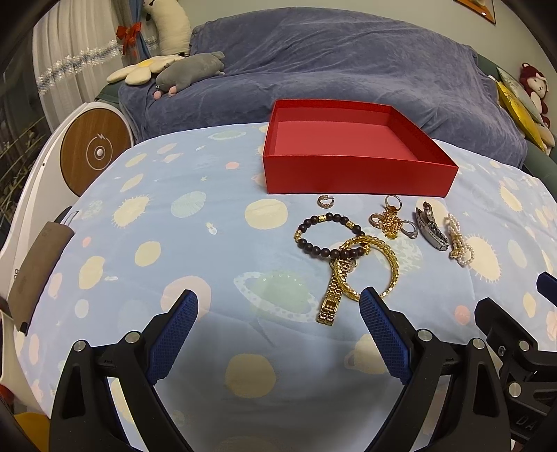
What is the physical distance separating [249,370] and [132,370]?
0.10 meters

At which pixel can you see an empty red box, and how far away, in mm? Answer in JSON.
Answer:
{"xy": [355, 176], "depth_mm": 217}

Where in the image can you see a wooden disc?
[94,153]

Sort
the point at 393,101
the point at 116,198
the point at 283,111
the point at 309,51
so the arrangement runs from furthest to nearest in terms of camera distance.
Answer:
the point at 309,51 > the point at 393,101 > the point at 283,111 > the point at 116,198

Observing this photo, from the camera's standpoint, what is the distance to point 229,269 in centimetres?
18.1

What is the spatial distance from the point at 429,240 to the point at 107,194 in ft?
1.59

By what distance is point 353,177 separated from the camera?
21.8 centimetres

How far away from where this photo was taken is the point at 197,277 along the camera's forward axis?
0.18 meters

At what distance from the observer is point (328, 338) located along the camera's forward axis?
13.7 centimetres

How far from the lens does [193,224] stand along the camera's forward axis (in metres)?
0.22

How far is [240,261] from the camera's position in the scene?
186 mm

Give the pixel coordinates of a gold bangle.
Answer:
[393, 263]

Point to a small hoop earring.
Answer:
(326, 201)

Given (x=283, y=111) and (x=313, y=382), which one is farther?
(x=283, y=111)

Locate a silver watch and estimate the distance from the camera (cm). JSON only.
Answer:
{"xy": [432, 231], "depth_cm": 18.1}

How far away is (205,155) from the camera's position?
32.9 centimetres

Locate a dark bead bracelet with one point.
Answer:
(327, 236)

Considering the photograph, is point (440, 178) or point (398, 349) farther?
point (440, 178)

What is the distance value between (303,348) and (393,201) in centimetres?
18.8

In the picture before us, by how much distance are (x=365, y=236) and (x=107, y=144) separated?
1.13 metres

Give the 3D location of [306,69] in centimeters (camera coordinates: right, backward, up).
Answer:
(13.7, -88.2, 86.2)

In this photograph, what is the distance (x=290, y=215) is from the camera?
0.22 m

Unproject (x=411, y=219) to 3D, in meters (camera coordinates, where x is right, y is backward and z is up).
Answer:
(0.144, -0.205, 0.015)
